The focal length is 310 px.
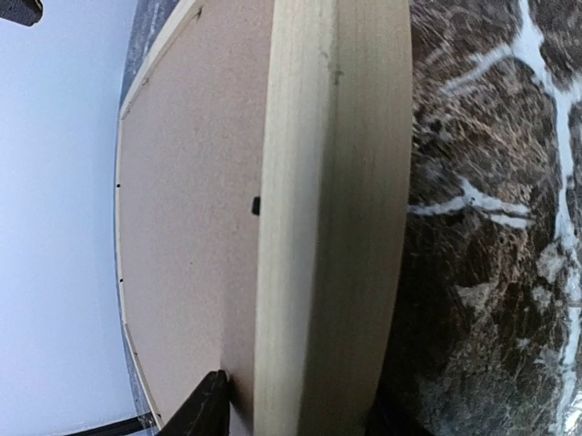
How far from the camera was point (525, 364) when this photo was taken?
9.0cm

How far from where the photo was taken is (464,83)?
105mm

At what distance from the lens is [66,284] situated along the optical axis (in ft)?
1.664

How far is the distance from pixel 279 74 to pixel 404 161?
0.103ft

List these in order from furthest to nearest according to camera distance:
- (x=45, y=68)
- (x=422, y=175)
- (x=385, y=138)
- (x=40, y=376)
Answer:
1. (x=40, y=376)
2. (x=45, y=68)
3. (x=422, y=175)
4. (x=385, y=138)

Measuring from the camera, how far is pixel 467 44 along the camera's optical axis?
0.101m

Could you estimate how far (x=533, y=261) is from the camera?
91mm

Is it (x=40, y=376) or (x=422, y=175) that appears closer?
(x=422, y=175)

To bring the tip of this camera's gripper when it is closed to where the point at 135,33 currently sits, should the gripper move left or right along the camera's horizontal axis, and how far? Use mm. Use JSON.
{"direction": "left", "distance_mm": 260}

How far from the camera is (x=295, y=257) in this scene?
0.059m

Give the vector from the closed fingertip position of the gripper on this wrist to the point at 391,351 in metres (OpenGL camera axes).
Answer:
(0.051, -0.011, -0.045)

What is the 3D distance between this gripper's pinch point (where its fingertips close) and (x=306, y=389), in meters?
0.037

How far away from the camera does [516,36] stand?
0.085 m

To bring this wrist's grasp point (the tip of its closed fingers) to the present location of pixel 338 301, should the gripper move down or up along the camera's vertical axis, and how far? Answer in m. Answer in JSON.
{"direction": "up", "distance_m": 0.038}

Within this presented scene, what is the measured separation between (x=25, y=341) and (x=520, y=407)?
0.744 m

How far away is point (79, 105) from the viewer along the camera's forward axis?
469 mm

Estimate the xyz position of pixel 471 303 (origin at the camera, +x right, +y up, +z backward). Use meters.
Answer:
(0.078, -0.035, -0.109)

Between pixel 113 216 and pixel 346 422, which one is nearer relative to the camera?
pixel 346 422

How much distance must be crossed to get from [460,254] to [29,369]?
0.764m

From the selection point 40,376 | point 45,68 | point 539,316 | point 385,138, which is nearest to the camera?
point 385,138

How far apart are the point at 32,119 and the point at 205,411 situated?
0.597m

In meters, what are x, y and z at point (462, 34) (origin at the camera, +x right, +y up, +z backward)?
(0.077, 0.079, -0.102)

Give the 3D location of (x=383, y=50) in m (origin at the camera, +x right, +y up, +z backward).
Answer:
(0.021, 0.036, -0.058)

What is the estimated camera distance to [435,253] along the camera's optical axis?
0.122 m

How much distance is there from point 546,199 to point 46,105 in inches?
25.83

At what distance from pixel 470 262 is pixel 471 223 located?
0.62 inches

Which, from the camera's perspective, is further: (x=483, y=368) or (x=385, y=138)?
(x=483, y=368)
